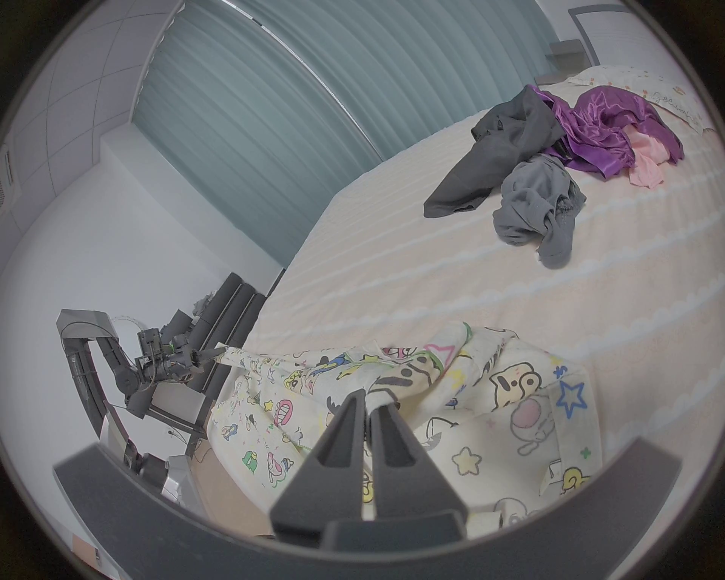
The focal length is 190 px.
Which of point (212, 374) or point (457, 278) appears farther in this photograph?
point (212, 374)

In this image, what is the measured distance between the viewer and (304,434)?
20.6 centimetres

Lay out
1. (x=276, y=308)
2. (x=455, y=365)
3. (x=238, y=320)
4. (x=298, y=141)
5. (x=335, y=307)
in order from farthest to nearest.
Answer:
(x=238, y=320), (x=298, y=141), (x=276, y=308), (x=335, y=307), (x=455, y=365)

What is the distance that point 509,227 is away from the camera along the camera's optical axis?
19.0 centimetres

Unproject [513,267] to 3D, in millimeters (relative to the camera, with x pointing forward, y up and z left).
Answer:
(189, 27, -172)

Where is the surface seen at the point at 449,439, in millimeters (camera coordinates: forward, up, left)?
(129, -123, -72)

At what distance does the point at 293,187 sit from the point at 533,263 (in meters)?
1.85

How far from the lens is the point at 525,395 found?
0.354 feet

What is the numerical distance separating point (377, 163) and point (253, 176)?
3.779 feet

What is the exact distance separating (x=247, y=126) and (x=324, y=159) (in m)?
0.73

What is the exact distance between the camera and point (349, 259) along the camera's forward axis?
457 mm

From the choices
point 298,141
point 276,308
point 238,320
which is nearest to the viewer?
point 276,308

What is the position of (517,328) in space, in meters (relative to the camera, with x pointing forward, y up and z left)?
(0.150, -0.035, -0.144)

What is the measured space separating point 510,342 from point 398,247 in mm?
264

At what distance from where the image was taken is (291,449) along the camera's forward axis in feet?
0.59

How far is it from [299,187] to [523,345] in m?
1.87

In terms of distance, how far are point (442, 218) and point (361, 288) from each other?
0.645ft

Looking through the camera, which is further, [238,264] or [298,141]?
[238,264]

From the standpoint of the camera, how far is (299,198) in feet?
5.45

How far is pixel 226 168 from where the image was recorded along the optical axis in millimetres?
1431

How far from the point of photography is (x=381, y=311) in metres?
0.28

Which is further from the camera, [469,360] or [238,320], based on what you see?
[238,320]

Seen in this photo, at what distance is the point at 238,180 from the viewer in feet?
5.05
